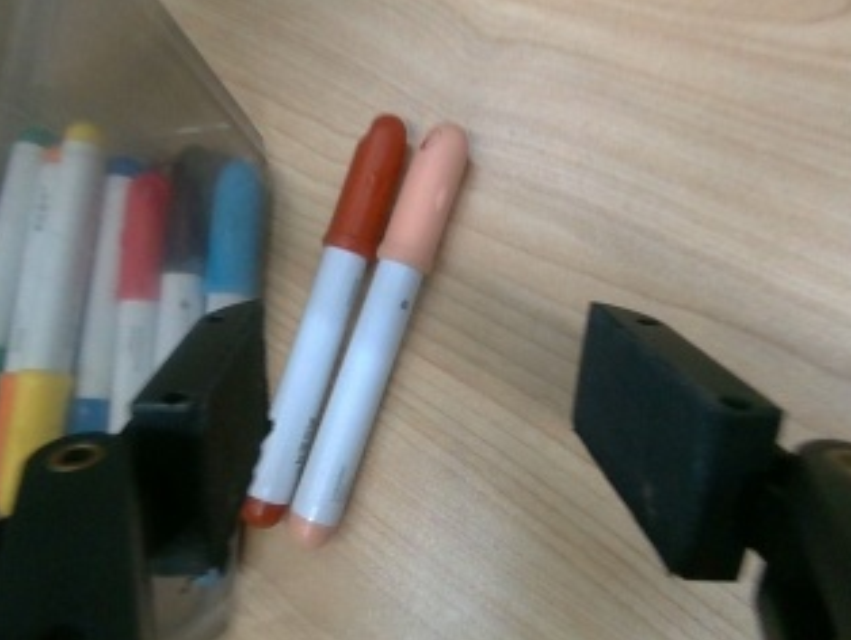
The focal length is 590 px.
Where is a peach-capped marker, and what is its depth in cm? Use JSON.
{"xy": [380, 321], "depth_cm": 17.7}
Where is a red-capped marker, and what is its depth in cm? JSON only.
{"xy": [323, 310], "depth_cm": 18.5}
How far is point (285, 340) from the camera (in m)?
0.202
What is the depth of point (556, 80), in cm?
18.7
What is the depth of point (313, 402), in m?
0.183
